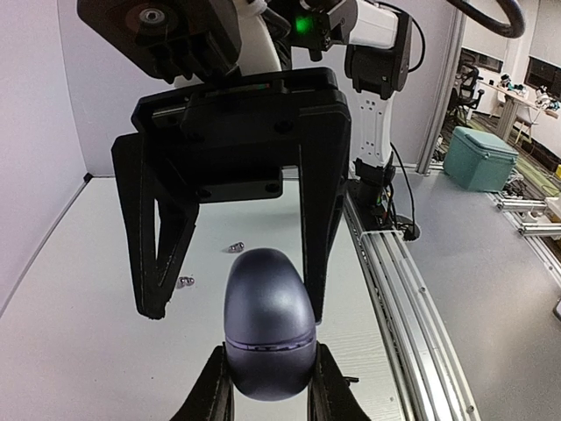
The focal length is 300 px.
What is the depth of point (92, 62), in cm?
61.6
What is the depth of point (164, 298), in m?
0.125
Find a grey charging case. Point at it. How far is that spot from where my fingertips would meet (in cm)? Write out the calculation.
Where the fingertips would meet: pixel (271, 359), depth ≈ 9.3 cm
Grey charging case: pixel (267, 320), depth ≈ 7.5 cm
Ahead = object depth − fingertip depth = 7.5 − 9.3 = -1.8 cm
Right of the fingertips ≈ -0.1 cm
Down from the fingertips ≈ -2.2 cm
Straight-line distance = √(ahead² + right² + down²) = √((-1.8)² + (-0.1)² + (-2.2)²) = 2.8 cm
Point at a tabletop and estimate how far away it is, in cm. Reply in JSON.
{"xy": [105, 351], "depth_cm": 38.1}
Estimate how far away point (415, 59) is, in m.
0.676
